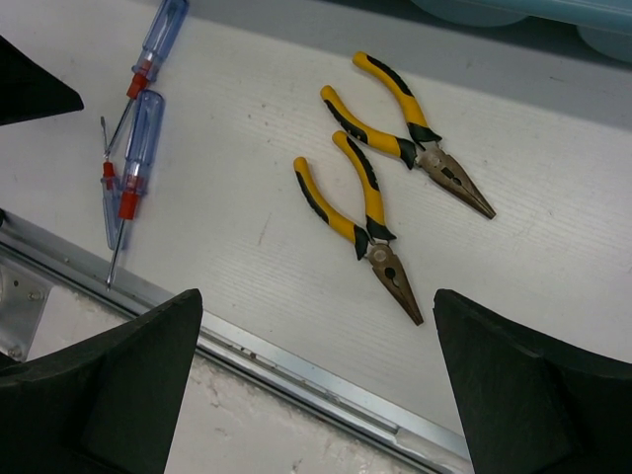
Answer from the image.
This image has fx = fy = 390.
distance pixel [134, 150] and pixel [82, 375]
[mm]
About 319 mm
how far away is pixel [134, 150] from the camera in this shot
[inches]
About 13.8 in
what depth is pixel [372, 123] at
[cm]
About 31.1 cm
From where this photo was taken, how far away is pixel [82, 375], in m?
About 0.076 m
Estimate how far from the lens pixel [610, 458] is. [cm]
About 6.2 cm
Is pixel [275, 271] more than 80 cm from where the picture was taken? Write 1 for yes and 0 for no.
0
